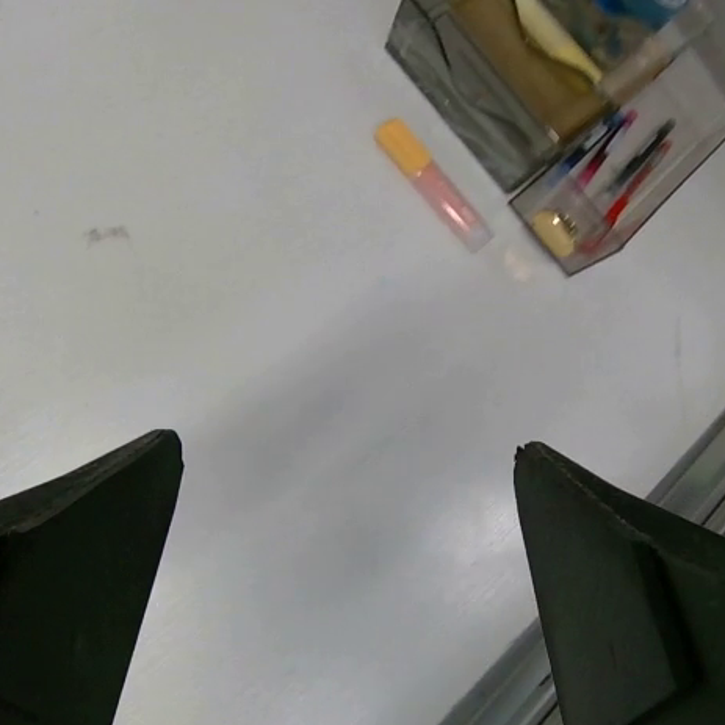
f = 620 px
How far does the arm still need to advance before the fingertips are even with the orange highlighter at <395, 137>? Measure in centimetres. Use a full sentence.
Along where the gripper points, the separation between its tips and the orange highlighter at <395, 137> is 34.1 cm.
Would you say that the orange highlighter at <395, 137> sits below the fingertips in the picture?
No.
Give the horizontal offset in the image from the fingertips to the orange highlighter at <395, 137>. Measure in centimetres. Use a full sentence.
With respect to the gripper tips, the lateral displacement of the orange highlighter at <395, 137> is 2.2 cm right.
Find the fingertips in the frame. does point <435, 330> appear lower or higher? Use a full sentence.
Point <435, 330> is higher in the frame.
